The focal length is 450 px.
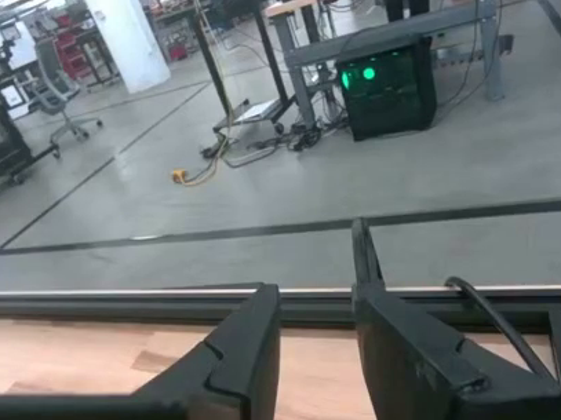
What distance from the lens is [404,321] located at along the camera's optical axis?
81 millimetres

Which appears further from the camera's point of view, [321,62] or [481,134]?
[321,62]

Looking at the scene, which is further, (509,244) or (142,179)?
(142,179)

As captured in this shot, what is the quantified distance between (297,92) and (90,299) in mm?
2797

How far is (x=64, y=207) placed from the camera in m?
3.444

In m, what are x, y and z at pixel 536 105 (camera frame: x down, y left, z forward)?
(-0.547, -1.341, 2.358)

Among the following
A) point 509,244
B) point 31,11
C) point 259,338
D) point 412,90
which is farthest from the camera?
point 31,11

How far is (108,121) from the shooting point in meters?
5.265

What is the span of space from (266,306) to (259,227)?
2.171m

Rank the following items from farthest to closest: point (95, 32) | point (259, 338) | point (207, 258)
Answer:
1. point (95, 32)
2. point (207, 258)
3. point (259, 338)

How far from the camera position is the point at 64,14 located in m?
5.096

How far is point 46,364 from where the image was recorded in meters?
0.393

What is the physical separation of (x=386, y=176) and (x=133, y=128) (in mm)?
3449

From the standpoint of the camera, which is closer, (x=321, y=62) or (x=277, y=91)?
(x=321, y=62)

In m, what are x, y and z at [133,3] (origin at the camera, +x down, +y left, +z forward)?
(-2.330, 1.667, 5.060)

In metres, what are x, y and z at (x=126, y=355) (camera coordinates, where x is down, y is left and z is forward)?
(0.123, 0.130, 0.370)

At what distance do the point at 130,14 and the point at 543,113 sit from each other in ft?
14.715

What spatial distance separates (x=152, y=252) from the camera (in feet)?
7.905

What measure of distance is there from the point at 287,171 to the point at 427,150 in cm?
84.3

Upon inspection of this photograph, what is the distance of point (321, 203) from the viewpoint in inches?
89.50

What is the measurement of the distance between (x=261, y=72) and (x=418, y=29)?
2.149 metres

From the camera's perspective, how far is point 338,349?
1.005ft

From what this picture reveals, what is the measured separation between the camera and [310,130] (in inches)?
124.07
